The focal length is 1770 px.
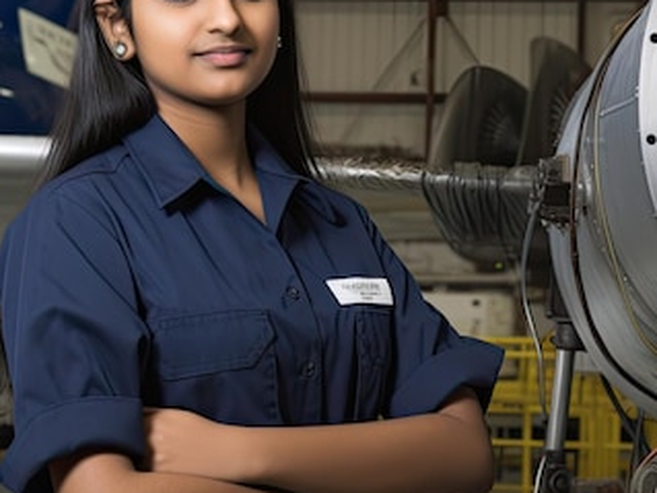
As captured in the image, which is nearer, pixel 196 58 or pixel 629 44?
pixel 196 58

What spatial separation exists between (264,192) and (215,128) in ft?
0.30

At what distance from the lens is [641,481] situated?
3117 mm

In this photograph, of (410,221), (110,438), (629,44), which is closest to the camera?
(110,438)

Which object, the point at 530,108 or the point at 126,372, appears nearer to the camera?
the point at 126,372

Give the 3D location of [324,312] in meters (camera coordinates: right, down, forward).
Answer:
(0.00, 0.07, 1.88)

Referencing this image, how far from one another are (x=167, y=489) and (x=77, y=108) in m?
0.51

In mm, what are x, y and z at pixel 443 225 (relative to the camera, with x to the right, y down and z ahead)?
(387, -69, 5945)

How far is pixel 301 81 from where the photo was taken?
7.17 ft

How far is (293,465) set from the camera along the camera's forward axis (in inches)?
69.6

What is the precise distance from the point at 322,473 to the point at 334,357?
0.49 ft

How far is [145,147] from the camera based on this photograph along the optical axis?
193cm

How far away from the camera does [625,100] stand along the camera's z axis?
3.44 meters

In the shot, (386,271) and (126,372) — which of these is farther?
(386,271)

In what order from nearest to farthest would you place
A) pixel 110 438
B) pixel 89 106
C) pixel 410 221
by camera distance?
pixel 110 438, pixel 89 106, pixel 410 221

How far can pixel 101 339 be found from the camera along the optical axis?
1.73 meters

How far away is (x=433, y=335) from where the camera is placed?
201 centimetres

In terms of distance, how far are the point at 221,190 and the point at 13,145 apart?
8159mm

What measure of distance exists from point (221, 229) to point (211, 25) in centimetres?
22

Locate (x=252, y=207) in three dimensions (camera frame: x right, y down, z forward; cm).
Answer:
(-9, -4, 198)

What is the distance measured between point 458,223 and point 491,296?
592 inches

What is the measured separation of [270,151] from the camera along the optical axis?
6.78 ft

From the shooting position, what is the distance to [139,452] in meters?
1.71
